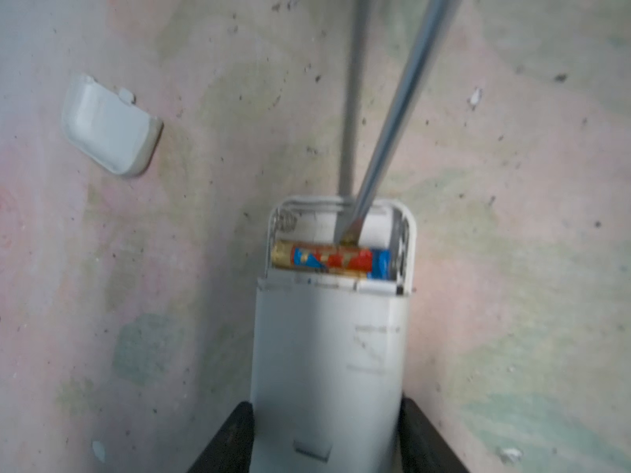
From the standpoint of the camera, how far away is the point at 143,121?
0.130 m

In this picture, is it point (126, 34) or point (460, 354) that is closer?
point (460, 354)

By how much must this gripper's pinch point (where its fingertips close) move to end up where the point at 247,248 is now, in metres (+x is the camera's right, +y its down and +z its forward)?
(-0.031, -0.053, 0.024)

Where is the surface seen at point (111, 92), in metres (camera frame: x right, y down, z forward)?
(-0.100, -0.065, 0.140)

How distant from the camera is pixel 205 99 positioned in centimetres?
12.3

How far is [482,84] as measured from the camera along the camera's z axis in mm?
88

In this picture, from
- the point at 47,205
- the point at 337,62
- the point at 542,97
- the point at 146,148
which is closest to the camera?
the point at 542,97

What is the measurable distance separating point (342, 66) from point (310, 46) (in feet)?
0.052

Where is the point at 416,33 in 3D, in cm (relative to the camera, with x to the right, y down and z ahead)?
(3.5, -6.4, 9.5)

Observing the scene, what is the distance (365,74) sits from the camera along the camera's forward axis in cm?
10.1

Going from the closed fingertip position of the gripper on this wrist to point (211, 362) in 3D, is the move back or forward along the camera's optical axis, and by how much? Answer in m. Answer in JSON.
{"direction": "forward", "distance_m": 0.027}

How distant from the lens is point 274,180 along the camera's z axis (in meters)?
0.111

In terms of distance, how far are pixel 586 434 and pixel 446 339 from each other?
46 millimetres

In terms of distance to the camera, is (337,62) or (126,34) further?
(126,34)

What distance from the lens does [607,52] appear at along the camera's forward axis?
0.256ft

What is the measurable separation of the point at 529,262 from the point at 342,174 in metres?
0.067

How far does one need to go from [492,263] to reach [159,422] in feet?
0.522

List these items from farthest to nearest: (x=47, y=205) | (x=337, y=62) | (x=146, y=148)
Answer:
(x=47, y=205) → (x=146, y=148) → (x=337, y=62)

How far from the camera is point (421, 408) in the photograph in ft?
0.288

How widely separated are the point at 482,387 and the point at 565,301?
35 mm

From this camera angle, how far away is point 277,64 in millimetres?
113

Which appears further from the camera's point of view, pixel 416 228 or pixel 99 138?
pixel 99 138

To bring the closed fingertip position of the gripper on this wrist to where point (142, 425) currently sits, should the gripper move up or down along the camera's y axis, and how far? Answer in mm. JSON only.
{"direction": "down", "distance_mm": 30}

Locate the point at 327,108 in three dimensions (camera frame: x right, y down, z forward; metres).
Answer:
(0.005, -0.045, 0.105)

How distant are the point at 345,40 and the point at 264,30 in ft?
0.116

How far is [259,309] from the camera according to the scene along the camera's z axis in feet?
0.297

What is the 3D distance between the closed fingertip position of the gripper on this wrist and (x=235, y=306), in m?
0.053
